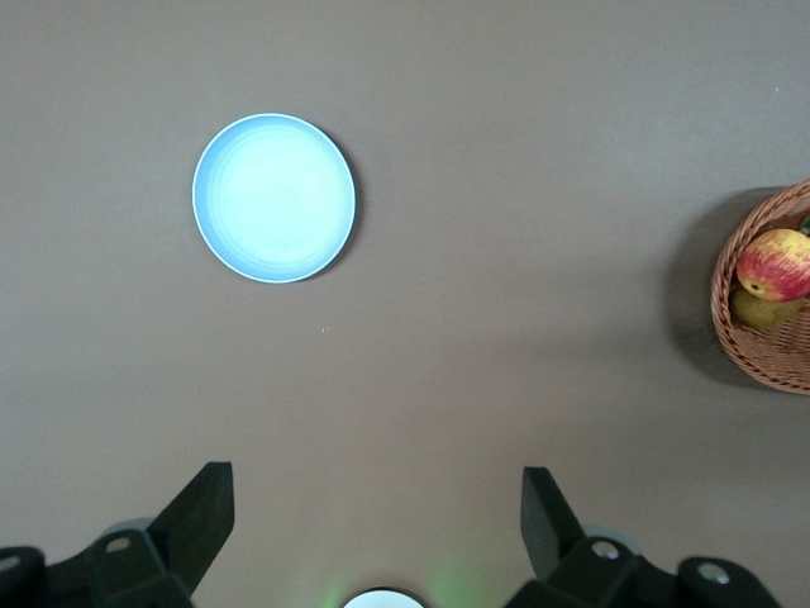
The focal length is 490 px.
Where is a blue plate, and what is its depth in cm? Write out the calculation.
Pixel: (274, 196)
Endpoints: (274, 113), (274, 283)
Size in the image = 283 - 113 = 170 px
True size: about 19.9 cm
Distance = focal length * true size / size in the image = 490 * 19.9 / 170 = 57.4 cm
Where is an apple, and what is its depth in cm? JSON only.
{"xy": [773, 262], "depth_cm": 48.5}
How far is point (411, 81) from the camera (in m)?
0.57
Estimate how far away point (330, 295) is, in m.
0.63
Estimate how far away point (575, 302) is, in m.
0.61
